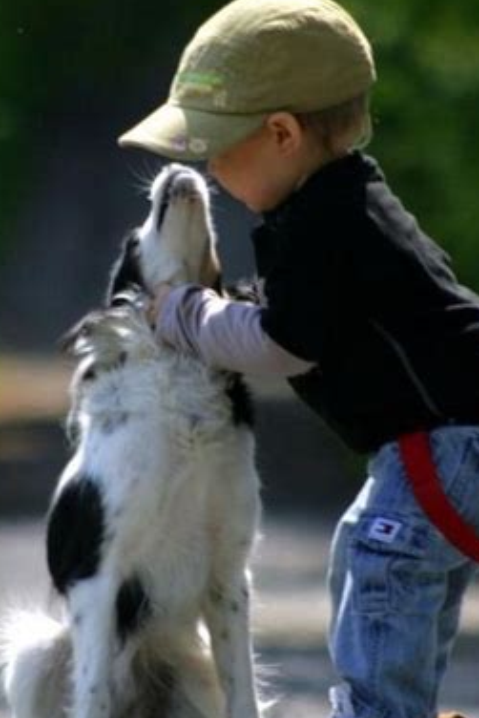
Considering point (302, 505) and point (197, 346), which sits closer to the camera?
point (197, 346)

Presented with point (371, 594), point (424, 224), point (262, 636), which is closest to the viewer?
point (371, 594)

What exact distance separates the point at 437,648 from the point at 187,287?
1.01 m

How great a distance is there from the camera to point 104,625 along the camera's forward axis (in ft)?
44.3

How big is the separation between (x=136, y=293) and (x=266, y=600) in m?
23.1

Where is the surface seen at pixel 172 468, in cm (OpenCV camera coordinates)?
(-15, 25, 1337)

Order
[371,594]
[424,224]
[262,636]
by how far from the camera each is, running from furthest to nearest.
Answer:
[424,224], [262,636], [371,594]

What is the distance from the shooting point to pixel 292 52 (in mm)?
13395

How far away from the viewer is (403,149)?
2050 inches

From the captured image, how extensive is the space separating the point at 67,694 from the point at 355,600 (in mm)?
940

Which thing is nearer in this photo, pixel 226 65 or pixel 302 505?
pixel 226 65

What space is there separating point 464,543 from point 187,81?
4.20 feet

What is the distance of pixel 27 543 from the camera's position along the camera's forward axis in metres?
46.9

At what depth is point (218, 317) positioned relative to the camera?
522 inches

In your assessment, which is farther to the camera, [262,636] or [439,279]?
[262,636]

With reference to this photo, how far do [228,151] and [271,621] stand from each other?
64.5 ft

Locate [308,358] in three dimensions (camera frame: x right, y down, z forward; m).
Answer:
(0.15, 0.00, 13.18)

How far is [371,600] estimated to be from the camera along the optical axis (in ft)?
43.7

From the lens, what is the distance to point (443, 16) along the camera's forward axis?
3715 cm

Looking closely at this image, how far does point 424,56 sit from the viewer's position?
42903 mm

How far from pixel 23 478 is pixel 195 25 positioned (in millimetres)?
21696

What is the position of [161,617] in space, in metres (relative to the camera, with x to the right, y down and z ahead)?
(-0.18, 0.60, 13.70)

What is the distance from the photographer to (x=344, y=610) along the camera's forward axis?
44.3 feet
